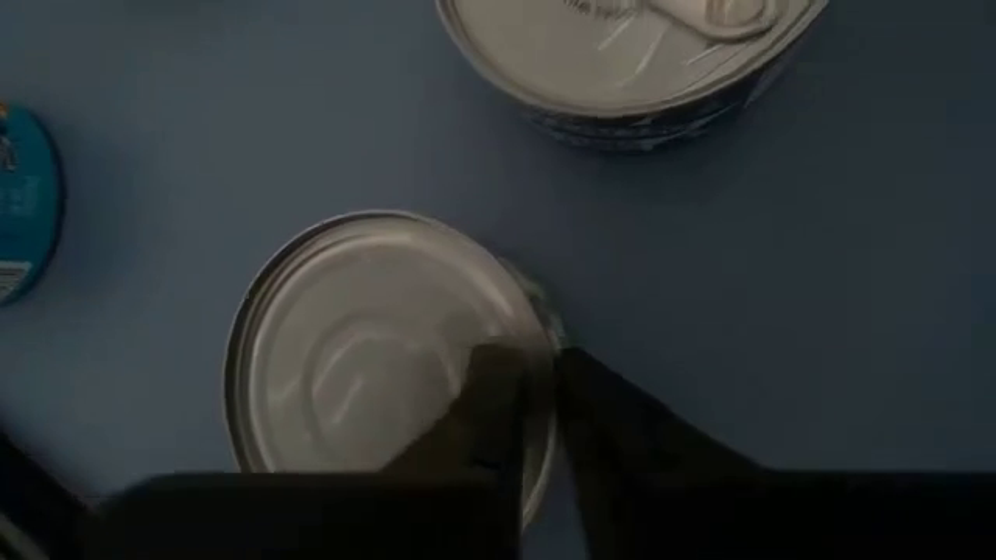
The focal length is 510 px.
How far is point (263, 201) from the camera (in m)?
0.15
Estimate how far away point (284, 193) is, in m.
0.15
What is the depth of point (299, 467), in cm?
11.2
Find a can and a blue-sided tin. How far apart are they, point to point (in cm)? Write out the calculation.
Can: at (627, 72), depth: about 9.5 cm
Blue-sided tin: at (28, 164), depth: about 17.8 cm
Difference across the image: about 19.3 cm
Depth difference = 17.8 - 9.5 = 8.3 cm
Total distance = sqrt(difference across the image^2 + depth difference^2) = sqrt(19.3^2 + 8.3^2) = 21.0 cm
